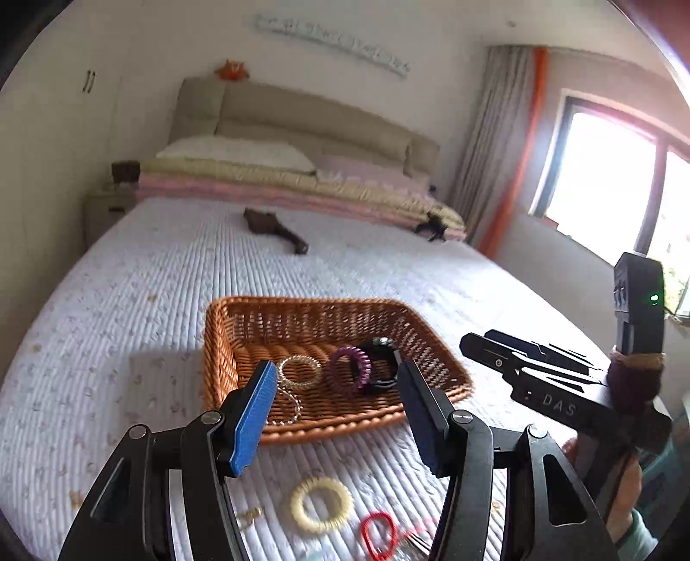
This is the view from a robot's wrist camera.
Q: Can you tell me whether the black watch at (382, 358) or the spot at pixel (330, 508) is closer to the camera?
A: spot at pixel (330, 508)
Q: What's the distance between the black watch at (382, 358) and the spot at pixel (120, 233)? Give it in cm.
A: 65.9
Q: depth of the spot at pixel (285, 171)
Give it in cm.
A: 101.3
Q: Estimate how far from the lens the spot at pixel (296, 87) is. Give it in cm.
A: 133.3
